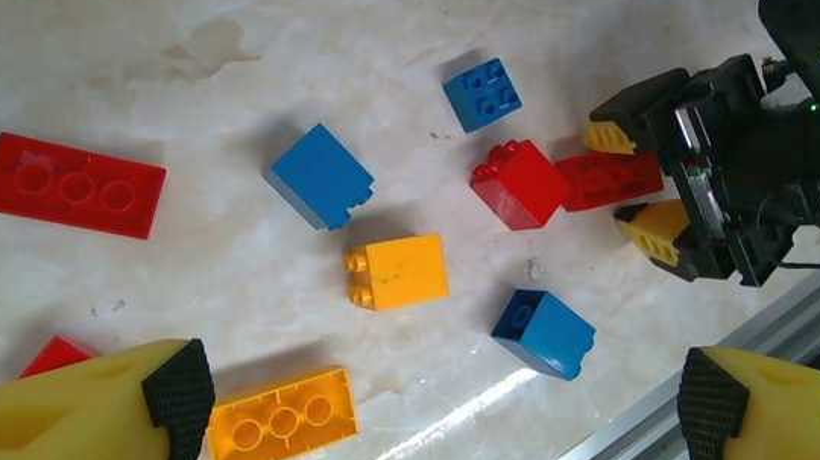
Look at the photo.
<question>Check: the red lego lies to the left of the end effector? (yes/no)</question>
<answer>No.</answer>
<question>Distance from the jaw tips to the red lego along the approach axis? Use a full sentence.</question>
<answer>The axial distance from the jaws to the red lego is 24.6 centimeters.</answer>
